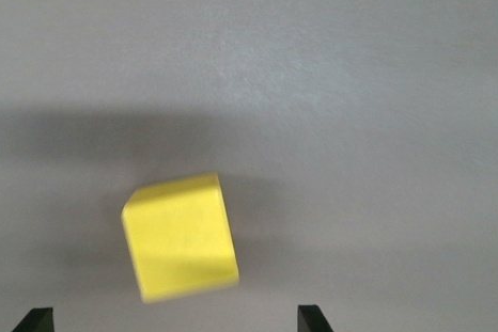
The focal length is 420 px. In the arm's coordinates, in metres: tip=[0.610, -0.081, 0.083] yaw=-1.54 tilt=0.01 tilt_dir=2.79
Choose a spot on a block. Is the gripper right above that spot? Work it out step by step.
Block: pixel (181, 236)
Where the gripper would land: (180, 281)
Gap right in the image: about 0.001 m
Gap up in the image: about 0.023 m
Image right, in the arm's axes = (cos(yaw), sin(yaw)) = (cos(-1.54), sin(-1.54)) = (0.031, -1.000)
Image up, in the arm's axes = (-sin(yaw), cos(yaw)) = (1.000, 0.031)
Move = gap right * image right + gap up * image up = 0.001 * (0.031, -1.000) + 0.023 * (1.000, 0.031) = (0.023, 0.000) m
Goal = tip + move = (0.610, -0.081) + (0.023, 0.000) = (0.633, -0.081) m
Distance to move = sqrt(0.023^2 + 0.000^2) = 0.023 m
Lined up (within 0.02 m)? 0.023 >= 0.02, so no
